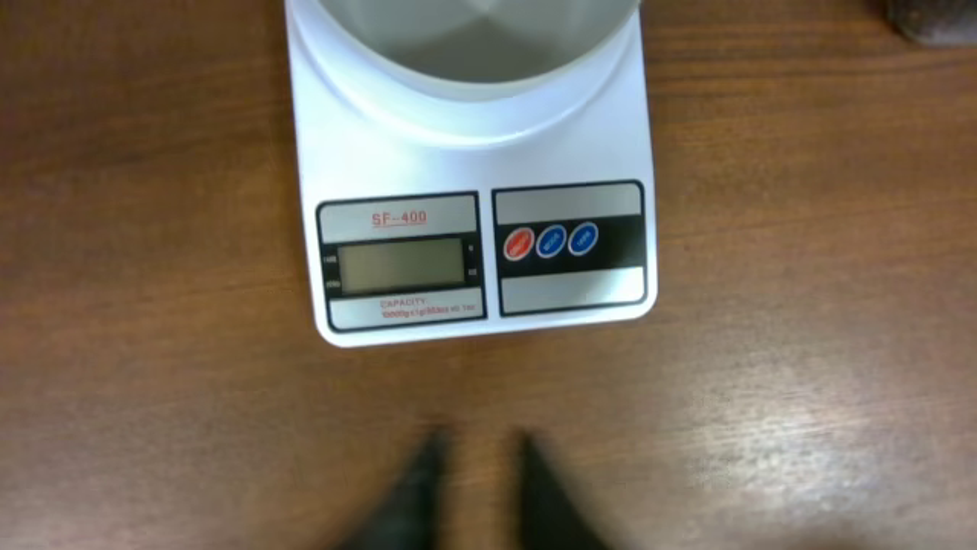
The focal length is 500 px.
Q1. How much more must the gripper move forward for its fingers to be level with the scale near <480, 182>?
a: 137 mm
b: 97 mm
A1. a

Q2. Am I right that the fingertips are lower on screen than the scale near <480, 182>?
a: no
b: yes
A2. b

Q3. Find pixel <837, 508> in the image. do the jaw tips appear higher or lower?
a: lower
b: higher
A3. b

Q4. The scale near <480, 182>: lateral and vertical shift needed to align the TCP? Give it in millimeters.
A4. left by 3 mm, up by 14 mm

